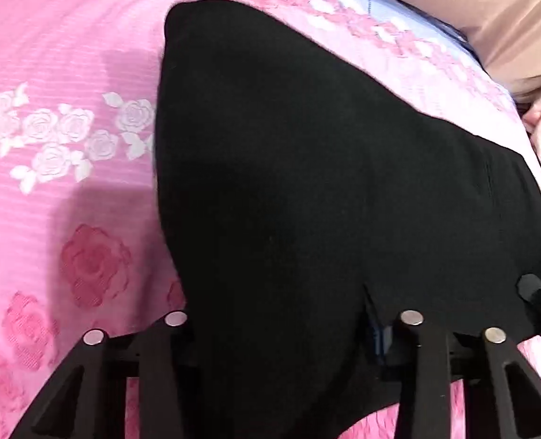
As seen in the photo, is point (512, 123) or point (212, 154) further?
point (512, 123)

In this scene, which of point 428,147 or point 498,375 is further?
point 428,147

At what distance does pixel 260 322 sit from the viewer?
0.295 ft

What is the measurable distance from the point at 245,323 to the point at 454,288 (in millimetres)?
139

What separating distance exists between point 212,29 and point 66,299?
15.6 cm

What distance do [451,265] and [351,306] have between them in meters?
0.100

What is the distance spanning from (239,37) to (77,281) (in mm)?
148

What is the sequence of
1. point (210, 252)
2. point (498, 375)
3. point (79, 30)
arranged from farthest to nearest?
point (79, 30) → point (210, 252) → point (498, 375)

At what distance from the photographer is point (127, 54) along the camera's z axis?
0.162m

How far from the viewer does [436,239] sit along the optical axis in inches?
6.21

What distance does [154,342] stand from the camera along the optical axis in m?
0.071

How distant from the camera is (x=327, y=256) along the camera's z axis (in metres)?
0.106

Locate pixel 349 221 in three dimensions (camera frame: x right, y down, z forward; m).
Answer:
(0.033, 0.001, 0.118)

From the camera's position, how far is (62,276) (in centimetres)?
10.8

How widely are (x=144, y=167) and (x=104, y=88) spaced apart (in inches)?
2.61

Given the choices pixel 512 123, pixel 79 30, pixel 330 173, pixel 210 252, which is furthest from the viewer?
pixel 512 123

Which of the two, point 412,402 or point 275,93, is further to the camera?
point 275,93

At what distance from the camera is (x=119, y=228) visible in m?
0.128

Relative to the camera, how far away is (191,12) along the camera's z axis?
13.8cm

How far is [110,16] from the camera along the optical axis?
17.0cm

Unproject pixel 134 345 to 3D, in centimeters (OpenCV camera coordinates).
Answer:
(-4.1, 3.9, 7.5)

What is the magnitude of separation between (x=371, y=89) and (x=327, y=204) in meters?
0.106

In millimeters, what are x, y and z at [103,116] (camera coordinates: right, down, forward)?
(-100, -57, 142)
